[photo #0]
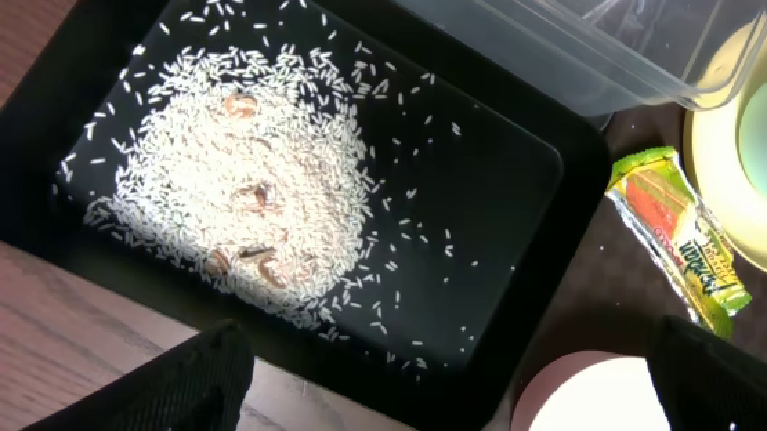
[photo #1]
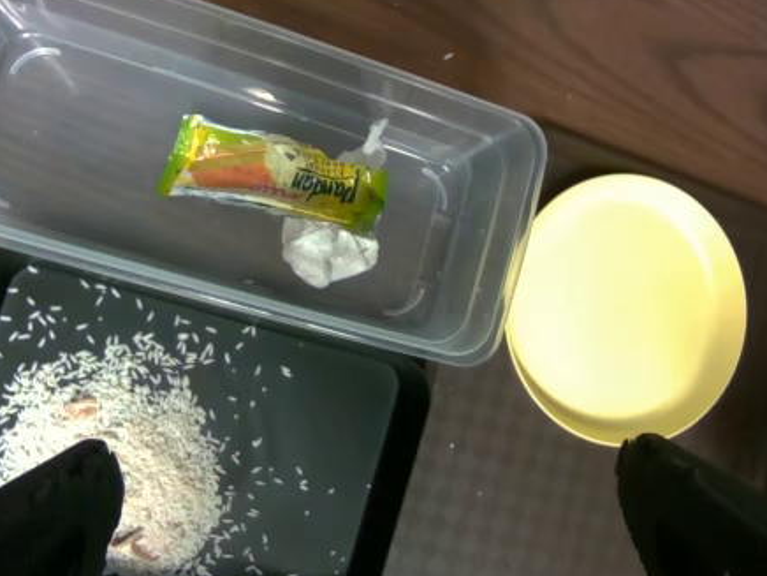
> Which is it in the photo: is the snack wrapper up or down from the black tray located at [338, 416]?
up
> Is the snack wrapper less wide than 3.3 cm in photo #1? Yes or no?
no
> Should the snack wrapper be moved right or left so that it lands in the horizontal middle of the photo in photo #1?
right
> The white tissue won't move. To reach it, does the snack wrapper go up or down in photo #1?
down
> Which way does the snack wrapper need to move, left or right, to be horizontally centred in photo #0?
left
